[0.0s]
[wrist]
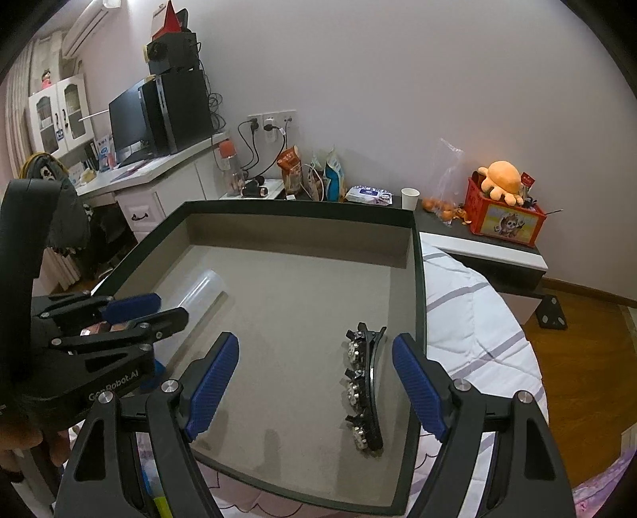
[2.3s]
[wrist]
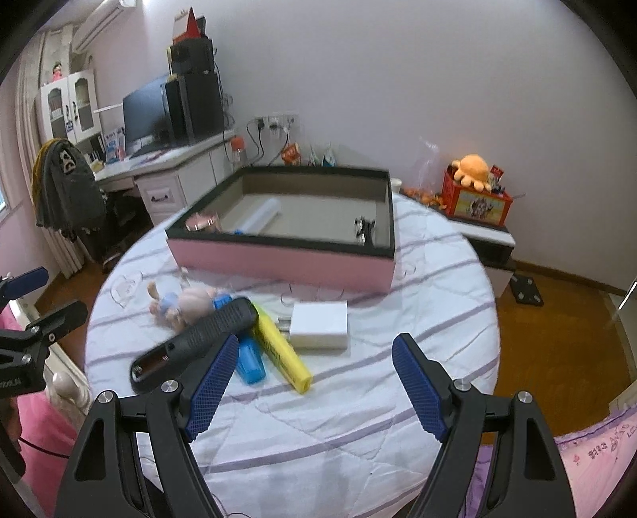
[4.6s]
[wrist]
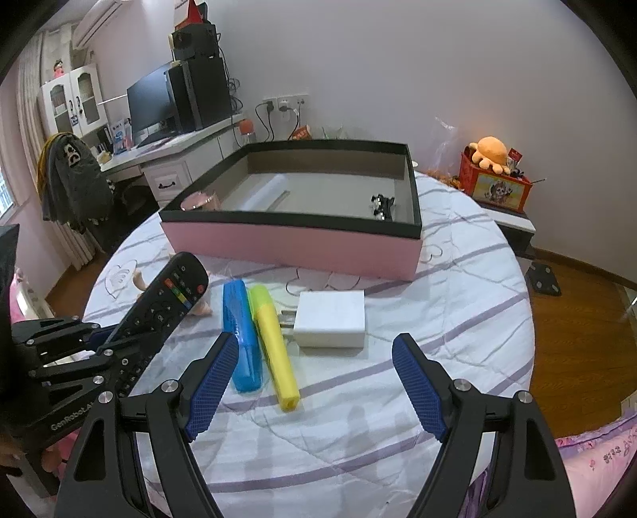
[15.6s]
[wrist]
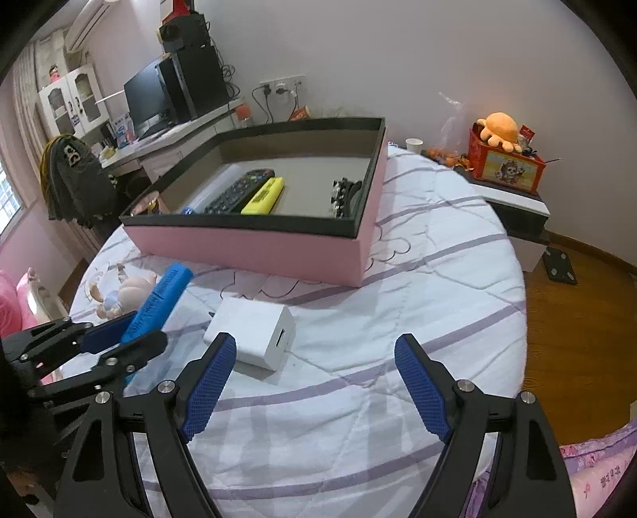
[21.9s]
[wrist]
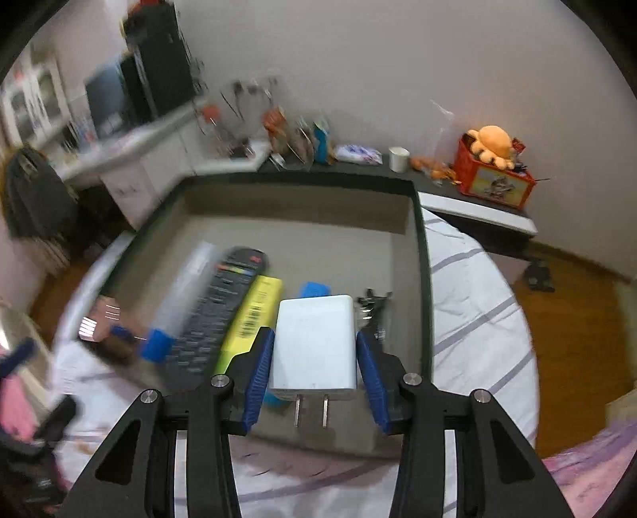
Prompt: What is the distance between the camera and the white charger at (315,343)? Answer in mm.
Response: About 108 millimetres.

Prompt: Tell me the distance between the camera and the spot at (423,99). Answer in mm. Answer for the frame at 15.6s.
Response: About 793 millimetres.

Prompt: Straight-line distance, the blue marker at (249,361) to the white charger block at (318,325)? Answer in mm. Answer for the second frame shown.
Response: About 67 millimetres.

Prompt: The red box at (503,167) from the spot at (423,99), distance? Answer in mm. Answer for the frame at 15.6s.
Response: About 447 millimetres.

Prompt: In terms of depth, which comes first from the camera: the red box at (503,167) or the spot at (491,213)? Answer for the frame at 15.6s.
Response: The spot at (491,213).

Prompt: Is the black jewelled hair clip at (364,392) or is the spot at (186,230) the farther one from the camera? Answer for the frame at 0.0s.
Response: The spot at (186,230).

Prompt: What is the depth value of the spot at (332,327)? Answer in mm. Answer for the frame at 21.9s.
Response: About 111 millimetres.

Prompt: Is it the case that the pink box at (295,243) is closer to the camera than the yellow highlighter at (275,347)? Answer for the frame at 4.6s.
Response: No.

